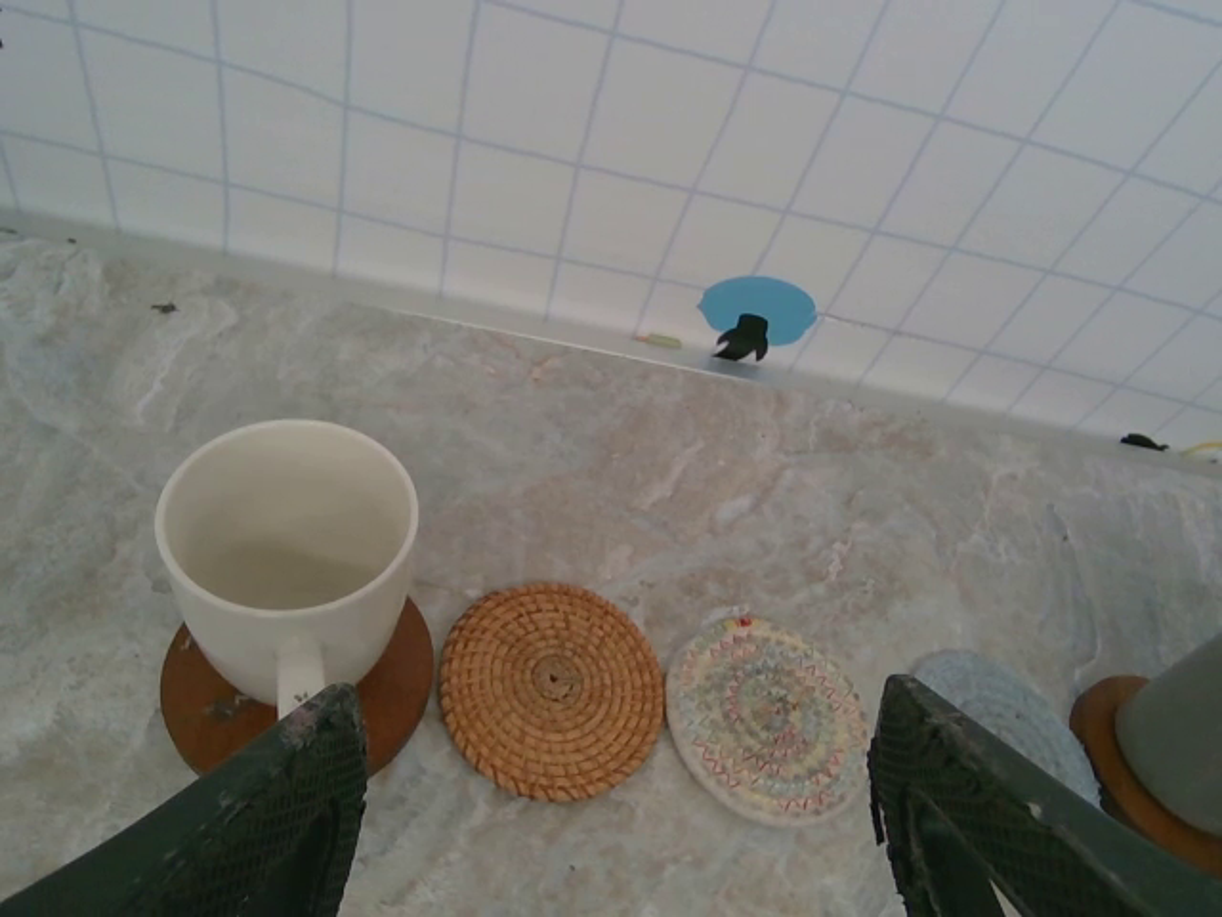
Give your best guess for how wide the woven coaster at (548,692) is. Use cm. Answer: 10.5 centimetres
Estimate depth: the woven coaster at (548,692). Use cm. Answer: 34.7 centimetres
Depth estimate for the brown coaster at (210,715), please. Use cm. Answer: 29.6 centimetres
